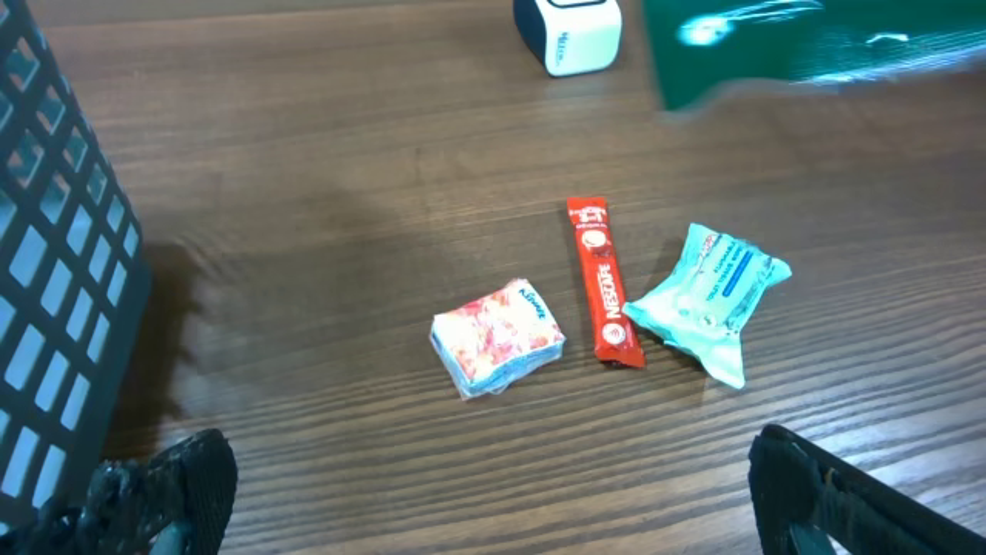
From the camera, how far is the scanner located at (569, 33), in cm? 50.2 centimeters
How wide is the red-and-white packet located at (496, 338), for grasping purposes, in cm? 7.3 centimeters
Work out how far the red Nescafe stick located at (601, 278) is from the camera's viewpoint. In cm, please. 35.3 centimeters
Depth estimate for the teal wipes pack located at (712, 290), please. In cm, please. 32.9 centimeters
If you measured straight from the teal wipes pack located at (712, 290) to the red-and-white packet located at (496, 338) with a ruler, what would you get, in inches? 5.8 inches
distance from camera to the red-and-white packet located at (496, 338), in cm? 30.3 centimeters
